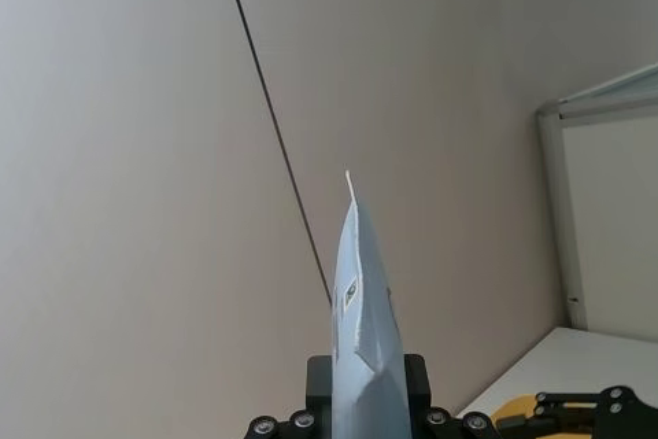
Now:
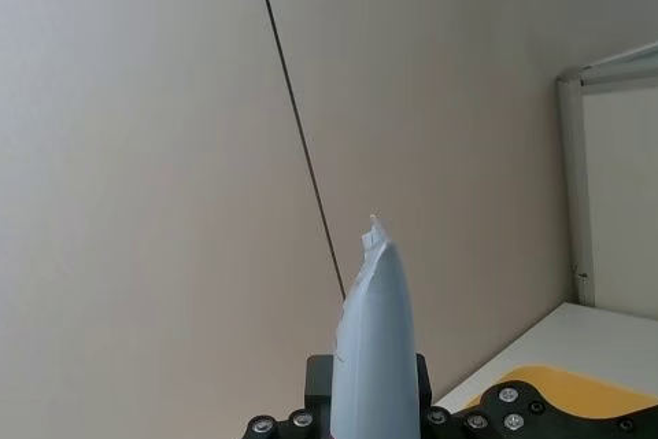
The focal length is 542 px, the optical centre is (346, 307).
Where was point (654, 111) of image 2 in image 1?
[631, 141]
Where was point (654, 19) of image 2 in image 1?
[624, 52]
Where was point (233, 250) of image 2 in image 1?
[234, 297]
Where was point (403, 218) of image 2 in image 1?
[396, 256]
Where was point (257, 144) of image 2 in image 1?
[252, 195]
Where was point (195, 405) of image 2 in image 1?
out of view
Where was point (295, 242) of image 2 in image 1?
[293, 285]
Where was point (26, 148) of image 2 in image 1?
[33, 213]
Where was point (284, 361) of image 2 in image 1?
[287, 402]
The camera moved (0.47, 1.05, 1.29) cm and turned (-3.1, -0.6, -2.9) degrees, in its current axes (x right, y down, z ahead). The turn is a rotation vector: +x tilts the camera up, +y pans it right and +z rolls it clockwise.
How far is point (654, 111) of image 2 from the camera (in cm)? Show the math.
Same point in image 1: (631, 141)
Lens distortion: small
With the camera's turn undone = (631, 141) rotated by (3.1, 0.6, 2.9) degrees = (652, 123)
Parallax in y = 123 - 111 = 12 px
Pixels from centre = 123 - 307 = -184 px
Depth = (focal length · move down - pixels from centre · move ahead) / parallax = (542 · 1.05 - (-184) · 1.29) / 12 = (569.1 - (-237.36)) / 12 = 806.46 / 12 = 67.2 cm
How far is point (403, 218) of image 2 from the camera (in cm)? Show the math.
Same point in image 1: (396, 256)
Lens distortion: small
With the camera's turn undone = (396, 256) rotated by (3.1, 0.6, 2.9) degrees = (405, 229)
Parallax in y = 229 - 218 = 11 px
Pixels from centre = 229 - 307 = -78 px
Depth = (focal length · move down - pixels from centre · move ahead) / parallax = (542 · 1.05 - (-78) · 1.29) / 11 = (569.1 - (-100.62)) / 11 = 669.72 / 11 = 60.9 cm
